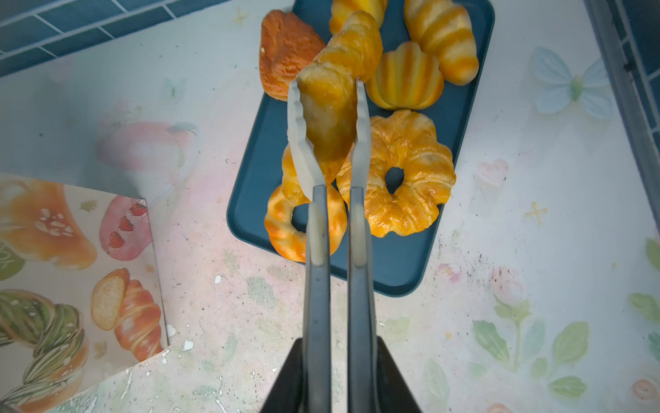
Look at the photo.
the depth at point (344, 96)? Measure in inches. Leave out the unit. -> 5.6
i need the depth for point (475, 393)
Measure in inches. Leave out the unit. -> 10.7
Point (556, 20) is further than point (605, 382) by how much? Measure in inches. Leave out the unit. -> 1.7
depth from camera for point (449, 145)
Measure in inches. Leave out the unit. -> 11.7
If I'm looking through this camera, how far away is point (592, 250)? Measure in inches. Leave out the unit. -> 10.6
Determine whether point (260, 186) is located at a distance greater than 20 inches from the camera. -> No.
